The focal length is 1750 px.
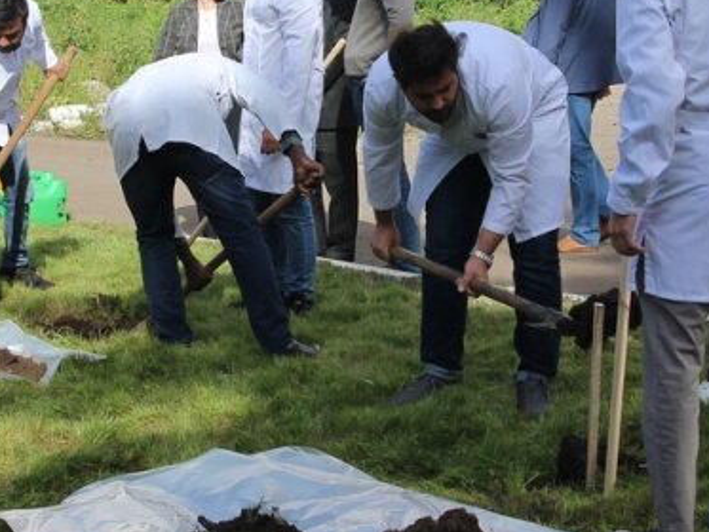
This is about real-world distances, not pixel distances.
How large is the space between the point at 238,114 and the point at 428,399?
196 centimetres

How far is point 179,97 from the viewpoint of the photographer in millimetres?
6939

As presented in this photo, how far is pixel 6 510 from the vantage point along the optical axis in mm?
5199

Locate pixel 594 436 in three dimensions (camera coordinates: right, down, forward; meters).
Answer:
(0.71, 0.50, 5.24)

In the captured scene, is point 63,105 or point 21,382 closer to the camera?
point 21,382

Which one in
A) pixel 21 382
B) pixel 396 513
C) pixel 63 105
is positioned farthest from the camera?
pixel 63 105

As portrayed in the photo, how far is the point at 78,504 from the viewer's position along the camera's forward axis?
5.08 m

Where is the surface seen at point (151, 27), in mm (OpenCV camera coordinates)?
(-2323, -2723, 19842)

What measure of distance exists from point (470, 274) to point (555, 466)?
0.68m

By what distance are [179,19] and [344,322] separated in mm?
2272

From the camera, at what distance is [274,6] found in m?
8.22

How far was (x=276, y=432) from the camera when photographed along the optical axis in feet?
19.7

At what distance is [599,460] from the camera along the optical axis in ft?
18.0

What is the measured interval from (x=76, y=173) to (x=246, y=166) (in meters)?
5.65

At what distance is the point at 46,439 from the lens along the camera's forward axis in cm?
594

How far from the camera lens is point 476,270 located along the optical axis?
5760 mm

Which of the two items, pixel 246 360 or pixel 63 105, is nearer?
pixel 246 360

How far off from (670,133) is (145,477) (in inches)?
77.8

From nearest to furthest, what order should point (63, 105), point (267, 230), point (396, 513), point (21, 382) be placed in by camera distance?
point (396, 513)
point (21, 382)
point (267, 230)
point (63, 105)

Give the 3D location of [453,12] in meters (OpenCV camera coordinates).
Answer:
(1.12, -2.88, 19.78)

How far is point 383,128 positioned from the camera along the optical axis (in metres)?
6.15

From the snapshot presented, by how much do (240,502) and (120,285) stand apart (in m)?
3.71

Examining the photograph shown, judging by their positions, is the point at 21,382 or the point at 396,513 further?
the point at 21,382
